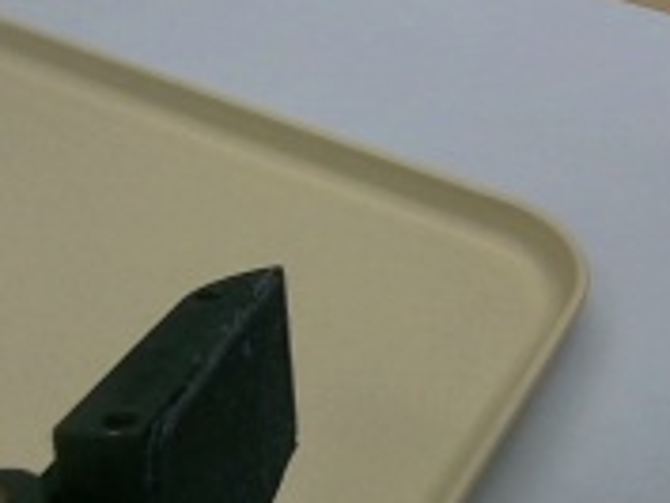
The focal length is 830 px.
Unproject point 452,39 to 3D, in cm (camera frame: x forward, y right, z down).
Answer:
(35.1, 5.1, -9.1)

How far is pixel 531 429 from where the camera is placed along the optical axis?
177mm

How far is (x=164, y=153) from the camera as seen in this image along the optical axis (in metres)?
0.27

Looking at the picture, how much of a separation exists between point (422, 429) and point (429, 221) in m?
0.08

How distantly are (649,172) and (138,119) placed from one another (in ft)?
0.55

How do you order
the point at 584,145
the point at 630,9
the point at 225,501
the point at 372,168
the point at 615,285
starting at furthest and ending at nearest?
the point at 630,9
the point at 584,145
the point at 372,168
the point at 615,285
the point at 225,501

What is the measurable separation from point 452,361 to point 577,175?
4.02 inches

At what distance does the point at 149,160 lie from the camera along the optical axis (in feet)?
0.86

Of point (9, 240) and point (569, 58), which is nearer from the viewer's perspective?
point (9, 240)

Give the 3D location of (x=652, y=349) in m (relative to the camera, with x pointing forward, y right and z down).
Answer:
(0.197, 0.080, 0.025)

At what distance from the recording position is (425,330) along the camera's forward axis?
0.658 feet

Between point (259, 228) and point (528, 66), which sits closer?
point (259, 228)

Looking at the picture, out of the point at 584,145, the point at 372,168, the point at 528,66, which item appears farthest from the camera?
the point at 528,66

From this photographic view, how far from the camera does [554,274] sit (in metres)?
0.21

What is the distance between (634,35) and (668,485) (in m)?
0.26

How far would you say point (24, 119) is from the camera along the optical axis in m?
0.28

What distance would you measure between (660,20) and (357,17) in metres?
0.14

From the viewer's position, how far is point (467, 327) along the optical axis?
201 mm

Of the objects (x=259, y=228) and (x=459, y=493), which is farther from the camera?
(x=259, y=228)

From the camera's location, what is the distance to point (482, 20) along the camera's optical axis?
36.7cm

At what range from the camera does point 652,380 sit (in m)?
0.19

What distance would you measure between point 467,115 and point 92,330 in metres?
0.15

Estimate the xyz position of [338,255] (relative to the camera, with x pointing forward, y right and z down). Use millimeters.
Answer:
(225, 2, 1)
